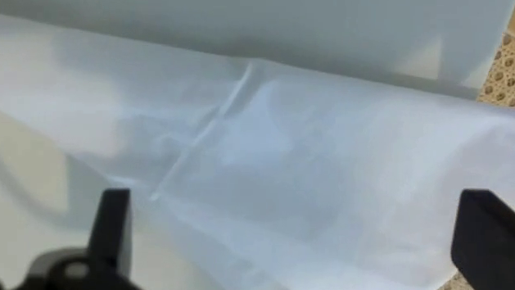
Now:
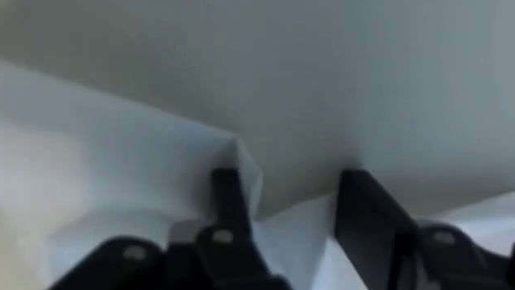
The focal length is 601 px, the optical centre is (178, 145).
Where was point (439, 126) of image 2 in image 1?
[411, 44]
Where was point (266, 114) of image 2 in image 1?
[280, 33]
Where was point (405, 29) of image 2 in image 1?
out of view
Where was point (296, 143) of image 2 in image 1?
[302, 56]
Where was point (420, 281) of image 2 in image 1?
on the gripper
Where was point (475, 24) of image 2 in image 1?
out of view
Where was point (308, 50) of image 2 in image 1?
out of view
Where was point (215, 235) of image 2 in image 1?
on the gripper
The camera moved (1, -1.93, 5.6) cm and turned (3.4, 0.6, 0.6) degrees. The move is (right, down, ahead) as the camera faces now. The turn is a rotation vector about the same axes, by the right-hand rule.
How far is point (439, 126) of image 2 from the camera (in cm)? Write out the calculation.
Same point in image 1: (411, 44)
Lens distortion: small
Corrected for the turn = (411, 44) rotated by (-3.4, -0.6, -0.6) degrees = (401, 78)
Disparity in y = 78 - 126 = -48 px
Pixels from centre = 78 - 145 = -67 px
Depth = (focal length × move down - pixels from centre × move ahead) / disparity = (601 × (-1.93) - (-67) × 5.6) / (-48) = (-1159.93 - (-375.2)) / (-48) = -784.73 / (-48) = 16.3 cm
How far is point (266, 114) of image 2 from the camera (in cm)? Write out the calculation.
Same point in image 1: (280, 33)
Lens distortion: small
Corrected for the turn = (280, 33) rotated by (-3.4, -0.6, -0.6) degrees = (272, 69)
Disparity in y = 69 - 114 = -45 px
Pixels from centre = 69 - 145 = -76 px
Depth = (focal length × move down - pixels from centre × move ahead) / disparity = (601 × (-1.93) - (-76) × 5.6) / (-45) = (-1159.93 - (-425.6)) / (-45) = -734.33 / (-45) = 16.3 cm
